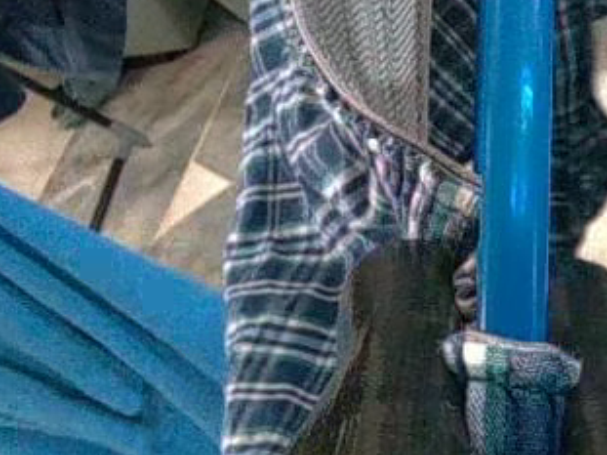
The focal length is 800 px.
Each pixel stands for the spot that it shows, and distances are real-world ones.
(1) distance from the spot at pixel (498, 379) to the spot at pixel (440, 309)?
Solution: Around 0.4 inches
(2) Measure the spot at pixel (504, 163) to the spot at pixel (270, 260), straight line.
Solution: Around 3.1 inches
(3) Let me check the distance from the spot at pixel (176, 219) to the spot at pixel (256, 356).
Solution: Around 42.8 inches
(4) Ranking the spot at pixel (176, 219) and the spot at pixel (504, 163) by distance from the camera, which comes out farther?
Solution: The spot at pixel (176, 219)
